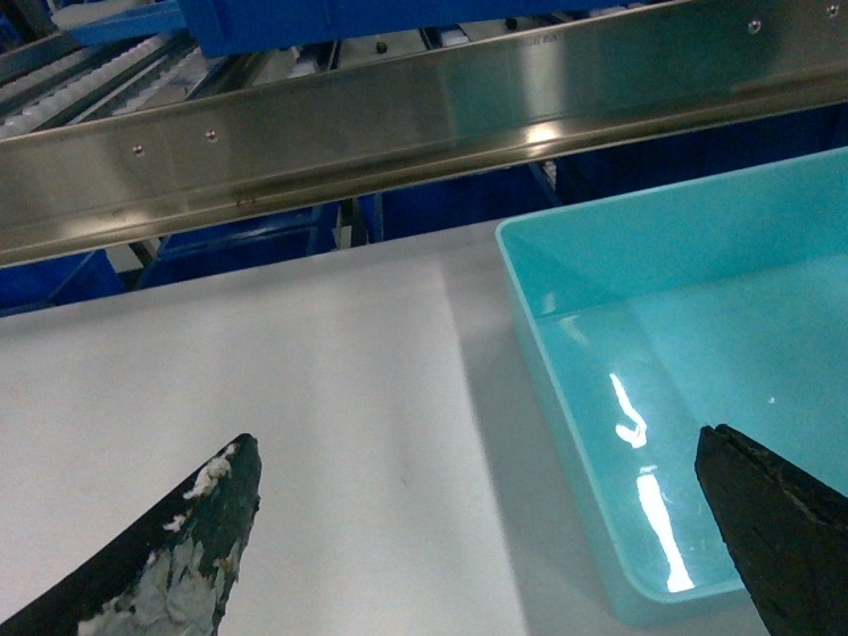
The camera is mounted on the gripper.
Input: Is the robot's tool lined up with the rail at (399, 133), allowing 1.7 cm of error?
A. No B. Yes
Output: A.
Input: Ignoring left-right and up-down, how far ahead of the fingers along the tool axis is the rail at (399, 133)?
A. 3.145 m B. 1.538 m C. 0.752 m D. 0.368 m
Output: D.
